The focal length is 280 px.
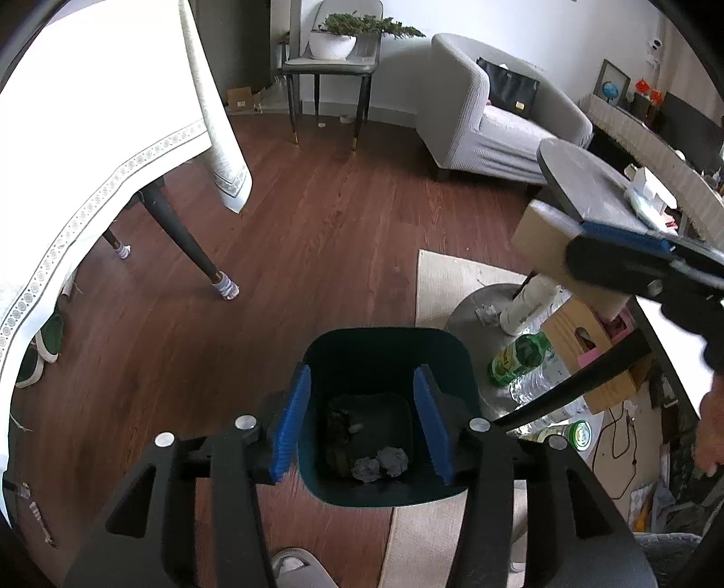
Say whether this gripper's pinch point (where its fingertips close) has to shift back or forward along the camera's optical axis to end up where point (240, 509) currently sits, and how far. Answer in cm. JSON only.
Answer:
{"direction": "back", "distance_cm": 8.5}

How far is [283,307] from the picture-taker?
68.3 centimetres

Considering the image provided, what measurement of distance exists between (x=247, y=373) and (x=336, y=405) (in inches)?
8.53

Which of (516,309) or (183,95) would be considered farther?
(516,309)

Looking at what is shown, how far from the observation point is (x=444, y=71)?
73.7 cm

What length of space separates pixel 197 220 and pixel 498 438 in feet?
3.443

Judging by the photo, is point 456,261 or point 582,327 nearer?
point 582,327

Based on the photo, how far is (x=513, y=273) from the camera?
824mm

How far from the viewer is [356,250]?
809 millimetres

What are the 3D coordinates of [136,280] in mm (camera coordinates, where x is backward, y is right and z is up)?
(-682, -718, 62)

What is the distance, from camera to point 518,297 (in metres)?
0.488

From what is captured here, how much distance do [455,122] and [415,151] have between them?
1.464 ft

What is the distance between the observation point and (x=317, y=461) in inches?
16.42

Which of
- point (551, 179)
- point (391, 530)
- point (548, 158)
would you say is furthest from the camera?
point (391, 530)

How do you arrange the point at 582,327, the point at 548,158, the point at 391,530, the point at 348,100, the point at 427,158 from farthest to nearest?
the point at 348,100 → the point at 427,158 → the point at 391,530 → the point at 582,327 → the point at 548,158

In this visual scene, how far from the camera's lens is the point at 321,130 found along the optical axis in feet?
4.240

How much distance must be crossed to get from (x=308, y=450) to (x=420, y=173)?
44.32 inches

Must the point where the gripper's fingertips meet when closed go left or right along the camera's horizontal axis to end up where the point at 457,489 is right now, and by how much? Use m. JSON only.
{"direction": "right", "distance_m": 0.110}

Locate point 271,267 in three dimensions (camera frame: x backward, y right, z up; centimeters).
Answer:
(-74.7, -24.7, 8.9)

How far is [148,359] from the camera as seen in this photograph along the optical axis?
555 mm

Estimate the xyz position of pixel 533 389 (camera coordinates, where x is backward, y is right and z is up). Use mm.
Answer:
(-406, 309, -159)

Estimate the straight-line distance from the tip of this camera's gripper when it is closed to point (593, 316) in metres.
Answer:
0.273

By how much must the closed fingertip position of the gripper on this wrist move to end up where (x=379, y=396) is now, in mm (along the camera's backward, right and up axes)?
(-425, 41, -168)

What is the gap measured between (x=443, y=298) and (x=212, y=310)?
2.028ft

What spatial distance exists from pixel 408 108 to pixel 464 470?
1.739m

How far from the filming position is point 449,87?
29.47 inches
